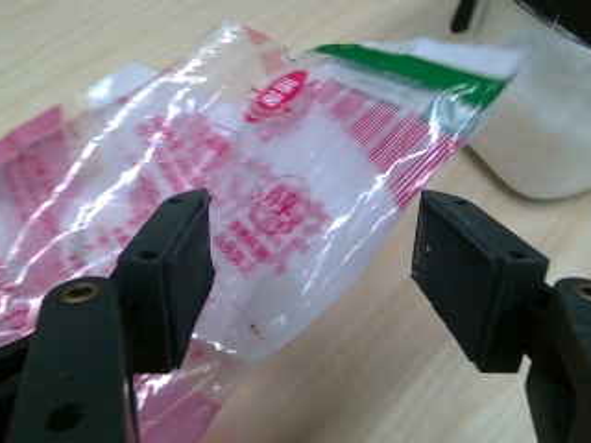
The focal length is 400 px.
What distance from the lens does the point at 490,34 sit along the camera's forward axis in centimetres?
15.8

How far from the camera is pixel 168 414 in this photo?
11.4 cm

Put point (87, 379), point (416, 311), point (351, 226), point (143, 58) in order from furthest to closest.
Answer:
point (143, 58)
point (416, 311)
point (351, 226)
point (87, 379)

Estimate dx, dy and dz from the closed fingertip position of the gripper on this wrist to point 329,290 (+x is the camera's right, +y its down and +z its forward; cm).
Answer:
(0.2, 1.8, 0.6)

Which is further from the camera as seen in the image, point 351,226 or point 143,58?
point 143,58

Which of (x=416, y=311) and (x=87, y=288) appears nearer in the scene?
(x=87, y=288)

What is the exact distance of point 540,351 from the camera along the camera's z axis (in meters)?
0.071

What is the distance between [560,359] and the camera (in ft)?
0.215

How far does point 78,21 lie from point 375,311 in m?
0.270

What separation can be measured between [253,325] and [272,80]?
0.093m

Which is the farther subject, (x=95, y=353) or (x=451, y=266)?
(x=451, y=266)

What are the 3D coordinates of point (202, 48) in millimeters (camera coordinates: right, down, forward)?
(-37, -69, 158)

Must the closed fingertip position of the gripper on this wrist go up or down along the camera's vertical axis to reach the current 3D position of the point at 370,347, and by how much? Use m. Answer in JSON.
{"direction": "down", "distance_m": 0.041}

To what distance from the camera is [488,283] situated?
76mm

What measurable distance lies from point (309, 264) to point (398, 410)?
54mm

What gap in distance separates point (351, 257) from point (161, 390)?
0.222 ft

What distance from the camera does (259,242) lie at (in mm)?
127

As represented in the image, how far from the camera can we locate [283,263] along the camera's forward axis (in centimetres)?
12.4

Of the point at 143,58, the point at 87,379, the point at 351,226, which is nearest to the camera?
the point at 87,379

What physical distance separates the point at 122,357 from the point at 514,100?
0.158 meters

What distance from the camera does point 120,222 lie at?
130 millimetres

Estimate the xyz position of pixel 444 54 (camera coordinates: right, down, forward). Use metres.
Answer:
(0.050, -0.056, 0.135)

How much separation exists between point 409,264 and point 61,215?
0.125 metres

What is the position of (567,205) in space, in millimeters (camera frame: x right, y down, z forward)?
(113, -7, 168)

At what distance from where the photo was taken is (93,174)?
0.141 metres

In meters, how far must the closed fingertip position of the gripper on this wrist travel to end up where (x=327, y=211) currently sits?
0.014

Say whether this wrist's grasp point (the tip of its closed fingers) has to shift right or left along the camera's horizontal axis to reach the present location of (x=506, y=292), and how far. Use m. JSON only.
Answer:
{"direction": "right", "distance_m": 0.031}
